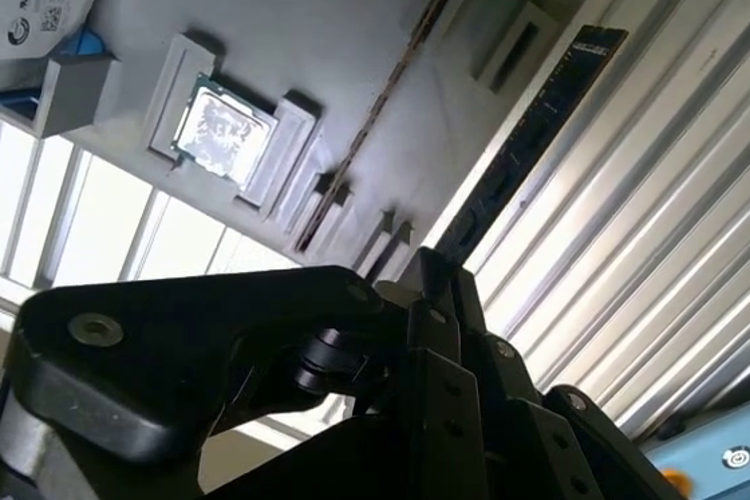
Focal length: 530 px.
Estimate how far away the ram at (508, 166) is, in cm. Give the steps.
True span ~ 7.4 cm
Endpoints: (446, 254), (606, 29)
Apparent span = sqrt((606 - 446)**2 + (254 - 29)**2) = 276 px
Distance = focal length * true span / apparent span = 530 * 7.4 / 276 = 14.2 cm
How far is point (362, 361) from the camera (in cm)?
10.9
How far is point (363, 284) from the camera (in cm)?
11.5
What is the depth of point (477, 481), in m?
0.073
